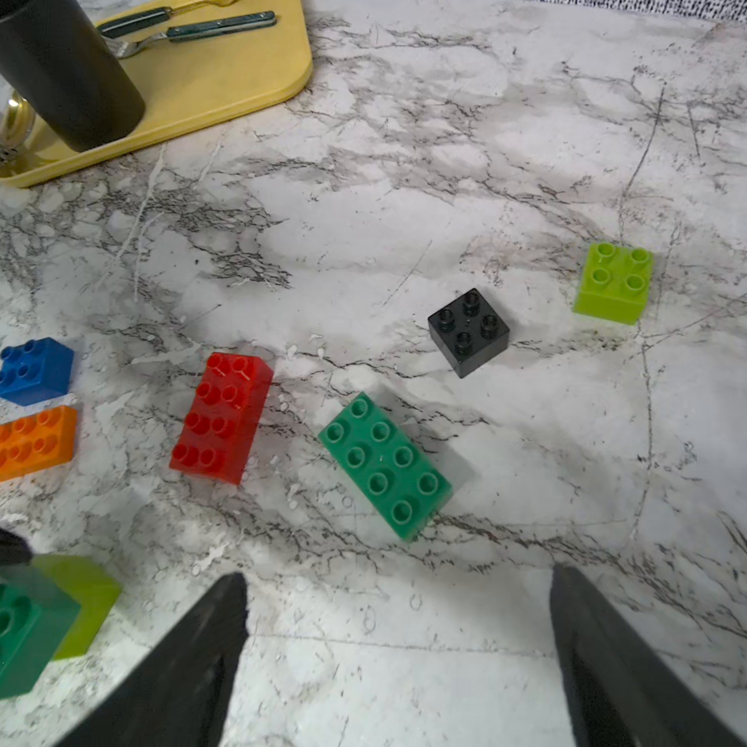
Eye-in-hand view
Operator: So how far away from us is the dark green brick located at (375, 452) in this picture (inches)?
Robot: 8.0 inches
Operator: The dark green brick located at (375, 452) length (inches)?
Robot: 2.6 inches
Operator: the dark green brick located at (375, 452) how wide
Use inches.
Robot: 1.2 inches
